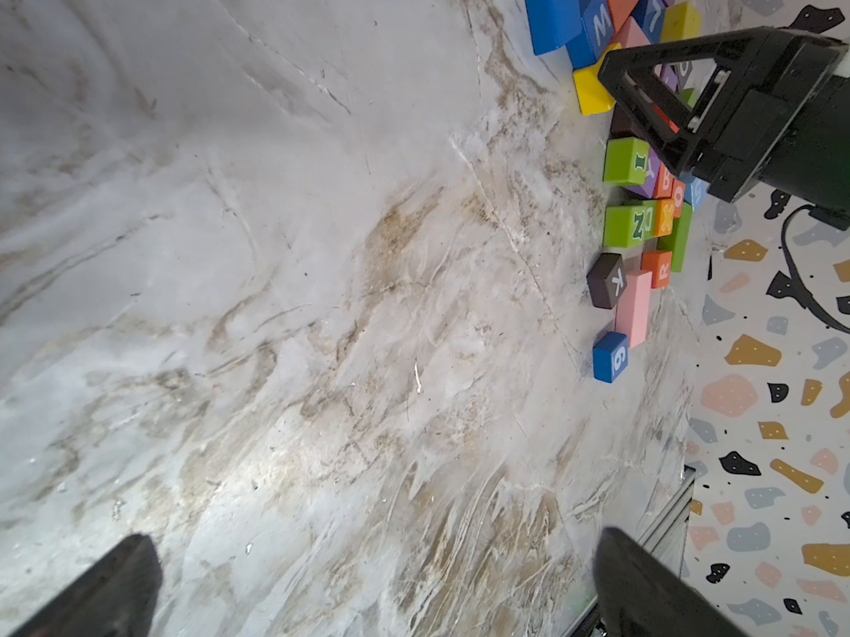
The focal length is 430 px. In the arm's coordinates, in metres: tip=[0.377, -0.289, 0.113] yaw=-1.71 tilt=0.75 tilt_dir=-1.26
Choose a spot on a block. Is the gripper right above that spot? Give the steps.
Block: pixel (553, 12)
Spot straight below the gripper: (219, 414)
Offset right in the picture ≈ 0.180 m
Offset up in the picture ≈ 0.173 m
Picture right, in the arm's axes = (cos(yaw), sin(yaw)) = (cos(-1.71), sin(-1.71)) = (-0.139, -0.990)
Picture up, in the arm's axes = (-sin(yaw), cos(yaw)) = (0.990, -0.139)
Move = offset right × picture right + offset up × picture up = 0.180 × (-0.139, -0.990) + 0.173 × (0.990, -0.139) = (0.146, -0.202) m
New position = tip + move = (0.377, -0.289) + (0.146, -0.202) = (0.523, -0.491) m
Length of the move = √(0.146² + (-0.202)²) = 0.249 m
Lined up (within 0.02 m)? 0.249 ≥ 0.02, so no
